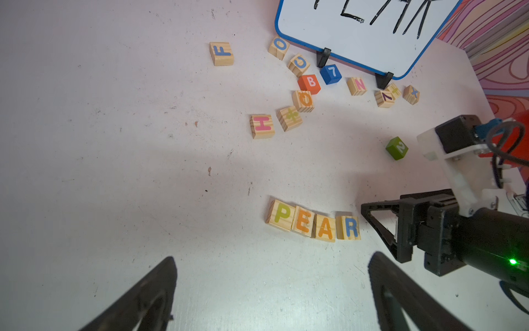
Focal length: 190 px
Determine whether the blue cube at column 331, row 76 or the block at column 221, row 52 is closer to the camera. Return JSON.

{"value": "block"}

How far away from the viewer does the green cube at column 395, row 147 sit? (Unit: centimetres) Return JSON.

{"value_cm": 33.7}

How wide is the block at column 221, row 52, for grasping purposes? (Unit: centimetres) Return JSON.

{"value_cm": 3.2}

